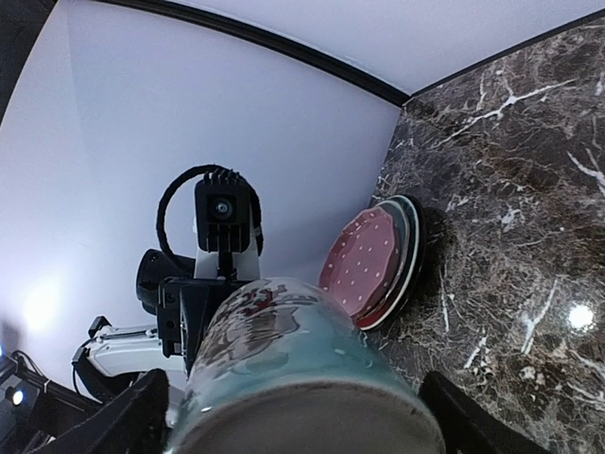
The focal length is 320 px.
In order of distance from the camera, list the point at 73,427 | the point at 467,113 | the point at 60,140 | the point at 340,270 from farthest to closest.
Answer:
the point at 73,427, the point at 60,140, the point at 340,270, the point at 467,113

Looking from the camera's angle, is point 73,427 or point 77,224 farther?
point 73,427

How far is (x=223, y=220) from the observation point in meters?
0.216

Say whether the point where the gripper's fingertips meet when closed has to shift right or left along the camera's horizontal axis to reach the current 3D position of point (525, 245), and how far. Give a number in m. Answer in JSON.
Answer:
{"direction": "right", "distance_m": 0.223}

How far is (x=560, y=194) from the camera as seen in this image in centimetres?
22.9

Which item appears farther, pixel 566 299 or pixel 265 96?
pixel 265 96

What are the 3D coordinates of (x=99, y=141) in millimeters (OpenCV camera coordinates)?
(-433, -193, 618)

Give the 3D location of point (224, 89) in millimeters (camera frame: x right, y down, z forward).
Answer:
(-150, -300, 651)

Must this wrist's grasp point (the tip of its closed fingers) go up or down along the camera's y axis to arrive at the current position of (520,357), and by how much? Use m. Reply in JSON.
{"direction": "down", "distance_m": 0.061}

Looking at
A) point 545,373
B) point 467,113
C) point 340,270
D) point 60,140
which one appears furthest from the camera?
point 60,140

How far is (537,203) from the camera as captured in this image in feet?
0.840

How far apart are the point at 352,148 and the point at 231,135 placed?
26.9cm

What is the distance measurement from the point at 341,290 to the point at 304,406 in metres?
0.461

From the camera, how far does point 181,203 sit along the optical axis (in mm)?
662

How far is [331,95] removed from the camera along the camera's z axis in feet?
2.261

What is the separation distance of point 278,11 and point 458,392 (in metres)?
0.666

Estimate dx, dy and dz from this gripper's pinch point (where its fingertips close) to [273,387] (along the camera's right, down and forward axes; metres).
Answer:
(-0.004, -0.020, -0.035)

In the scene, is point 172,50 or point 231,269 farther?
point 172,50

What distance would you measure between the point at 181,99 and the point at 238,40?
0.615ft

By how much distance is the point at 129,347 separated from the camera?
360 millimetres

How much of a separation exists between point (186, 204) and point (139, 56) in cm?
36.6

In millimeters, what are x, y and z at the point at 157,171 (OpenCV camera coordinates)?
(-293, -120, 648)

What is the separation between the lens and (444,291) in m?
0.357

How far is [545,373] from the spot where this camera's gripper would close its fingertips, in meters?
0.232

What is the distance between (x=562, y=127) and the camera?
0.238 meters

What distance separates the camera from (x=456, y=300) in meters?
0.331

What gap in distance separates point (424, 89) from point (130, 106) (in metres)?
0.640
